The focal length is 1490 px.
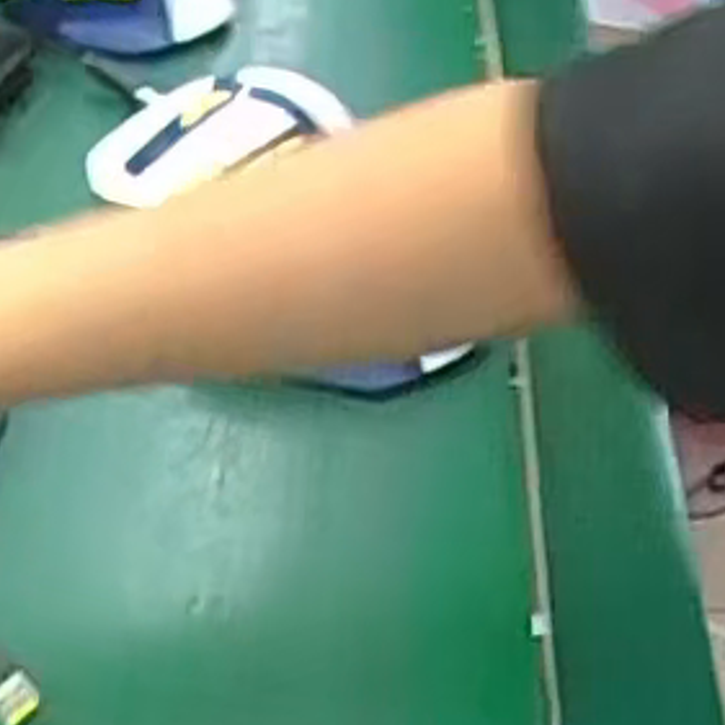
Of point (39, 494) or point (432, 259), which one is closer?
point (432, 259)

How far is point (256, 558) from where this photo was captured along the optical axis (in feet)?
1.64

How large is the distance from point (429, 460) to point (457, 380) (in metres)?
0.03

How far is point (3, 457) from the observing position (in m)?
0.47

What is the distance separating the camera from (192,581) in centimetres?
49.2

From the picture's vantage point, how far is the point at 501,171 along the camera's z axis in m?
0.41

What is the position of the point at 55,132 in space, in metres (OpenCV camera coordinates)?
(-0.137, -0.102, 0.658)

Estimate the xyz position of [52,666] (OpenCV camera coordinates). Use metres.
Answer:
(-0.100, 0.098, 0.481)

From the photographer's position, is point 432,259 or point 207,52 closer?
point 432,259

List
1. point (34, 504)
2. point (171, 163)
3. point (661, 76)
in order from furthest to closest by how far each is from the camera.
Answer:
point (171, 163)
point (34, 504)
point (661, 76)

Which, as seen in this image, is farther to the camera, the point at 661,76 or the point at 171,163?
the point at 171,163

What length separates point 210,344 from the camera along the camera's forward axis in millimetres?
426

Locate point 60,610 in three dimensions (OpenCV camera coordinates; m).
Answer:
(-0.097, 0.080, 0.480)

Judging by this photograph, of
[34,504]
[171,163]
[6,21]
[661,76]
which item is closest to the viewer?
[661,76]

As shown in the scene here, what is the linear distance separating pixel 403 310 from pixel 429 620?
126 millimetres

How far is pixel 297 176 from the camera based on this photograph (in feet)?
1.32

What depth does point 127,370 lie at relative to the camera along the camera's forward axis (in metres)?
0.43

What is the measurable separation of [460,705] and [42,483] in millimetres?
155

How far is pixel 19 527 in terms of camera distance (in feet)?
1.56

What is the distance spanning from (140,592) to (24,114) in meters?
0.27

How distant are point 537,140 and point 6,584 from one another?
8.58 inches

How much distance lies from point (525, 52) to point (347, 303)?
0.72 m

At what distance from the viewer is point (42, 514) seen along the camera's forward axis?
478mm
